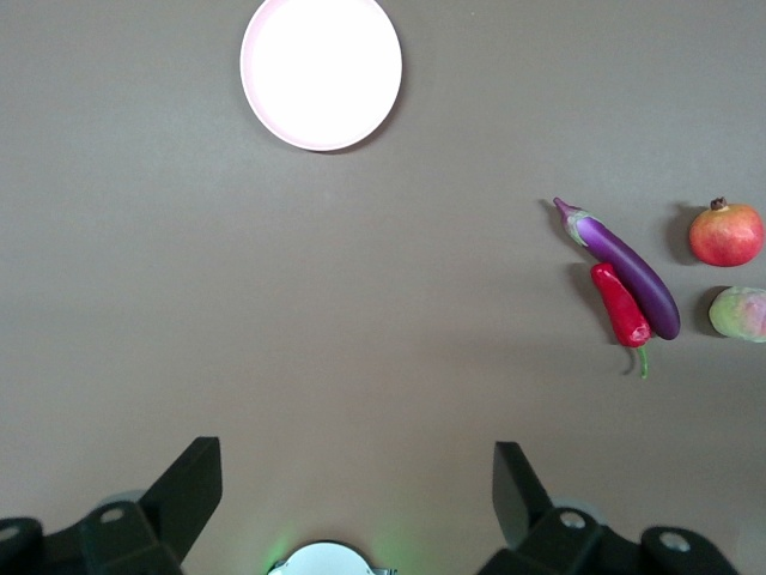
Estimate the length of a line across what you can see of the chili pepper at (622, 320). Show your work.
Actual size ~ 3.9 cm
Edges: (612, 325), (641, 311)
Size in the image = sqrt((641 - 612)**2 + (325 - 311)**2) = 32 px
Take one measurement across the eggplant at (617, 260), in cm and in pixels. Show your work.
Actual size ~ 21.2 cm
Edges: (570, 206), (679, 330)
Size in the image = sqrt((679 - 570)**2 + (330 - 206)**2) = 165 px
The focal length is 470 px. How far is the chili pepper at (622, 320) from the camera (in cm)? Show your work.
Depth = focal length * actual size / size in the image = 470 * 3.9 / 32 = 57.3 cm
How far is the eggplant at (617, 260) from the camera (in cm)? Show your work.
Depth = focal length * actual size / size in the image = 470 * 21.2 / 165 = 60.4 cm
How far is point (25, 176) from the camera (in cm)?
62.2
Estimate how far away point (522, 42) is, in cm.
58.0
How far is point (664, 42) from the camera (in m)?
0.578
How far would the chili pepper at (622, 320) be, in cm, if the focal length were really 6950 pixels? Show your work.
Depth = focal length * actual size / size in the image = 6950 * 3.9 / 32 = 847.0 cm
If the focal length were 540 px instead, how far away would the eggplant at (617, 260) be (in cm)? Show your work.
Depth = focal length * actual size / size in the image = 540 * 21.2 / 165 = 69.4 cm
